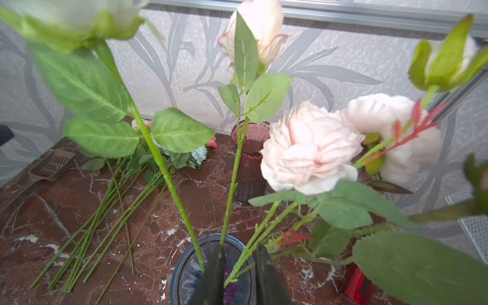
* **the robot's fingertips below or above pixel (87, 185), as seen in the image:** Below.
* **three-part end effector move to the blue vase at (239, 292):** Right by 0.5 cm; down by 15.4 cm; forward by 5.7 cm.
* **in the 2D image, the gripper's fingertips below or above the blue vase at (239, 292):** Above.
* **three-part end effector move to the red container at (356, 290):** Right by 24.0 cm; down by 29.4 cm; forward by 12.6 cm.
